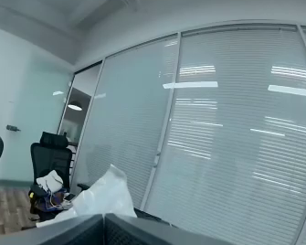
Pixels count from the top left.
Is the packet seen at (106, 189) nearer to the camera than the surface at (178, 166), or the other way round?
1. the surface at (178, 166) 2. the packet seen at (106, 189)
2
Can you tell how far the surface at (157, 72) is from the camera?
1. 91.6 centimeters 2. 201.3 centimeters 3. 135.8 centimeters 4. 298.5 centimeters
3
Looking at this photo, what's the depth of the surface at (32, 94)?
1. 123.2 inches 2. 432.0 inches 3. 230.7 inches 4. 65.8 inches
4
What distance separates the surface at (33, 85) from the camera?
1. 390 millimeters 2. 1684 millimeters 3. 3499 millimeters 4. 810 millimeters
2
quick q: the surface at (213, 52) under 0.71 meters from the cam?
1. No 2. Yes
1
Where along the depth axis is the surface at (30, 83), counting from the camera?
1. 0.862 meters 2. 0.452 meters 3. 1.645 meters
3
